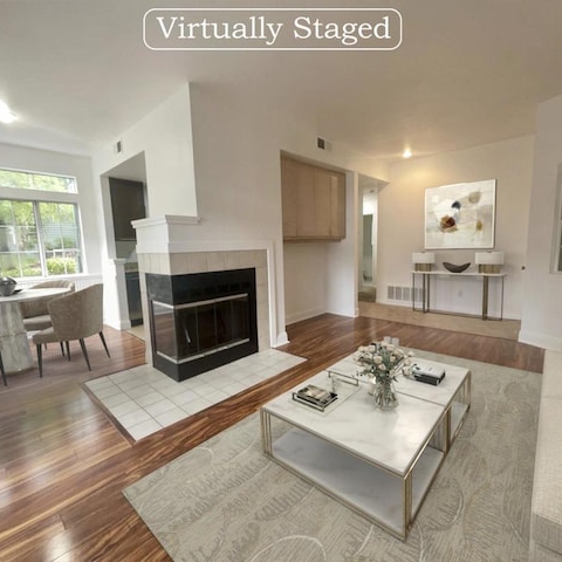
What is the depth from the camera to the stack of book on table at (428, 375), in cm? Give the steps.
Edge pixels: (412, 371), (445, 377)
Real span across the view ≈ 22.7 cm
Span in the image = sqrt((445 - 412)^2 + (377 - 371)^2) = 34 px
Focal length ≈ 300 px
Depth = focal length * real span / span in the image = 300 * 22.7 / 34 = 200.3 cm
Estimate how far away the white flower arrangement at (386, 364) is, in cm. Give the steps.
Edge pixels: (354, 359), (411, 359)
Real span across the view ≈ 32.4 cm
Span in the image = 411 - 354 = 57 px
Depth = focal length * real span / span in the image = 300 * 32.4 / 57 = 170.5 cm
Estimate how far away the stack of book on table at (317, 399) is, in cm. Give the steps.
Edge pixels: (295, 391), (332, 403)
Real span across the view ≈ 24.2 cm
Span in the image = sqrt((332 - 295)^2 + (403 - 391)^2) = 39 px
Depth = focal length * real span / span in the image = 300 * 24.2 / 39 = 186.2 cm
